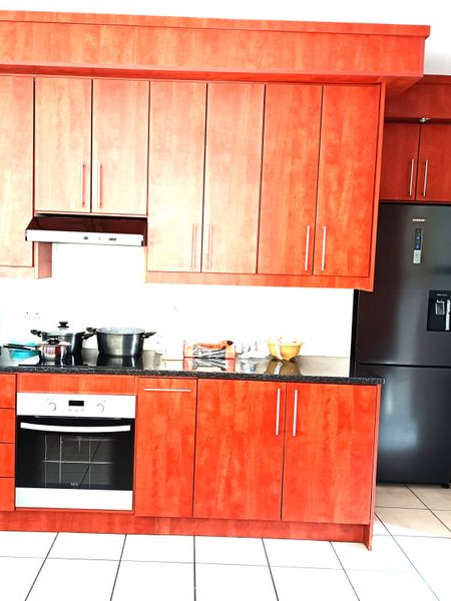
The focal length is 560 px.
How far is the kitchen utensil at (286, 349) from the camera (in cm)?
314.1
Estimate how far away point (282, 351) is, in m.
3.089
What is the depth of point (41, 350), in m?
2.914
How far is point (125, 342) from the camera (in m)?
3.091
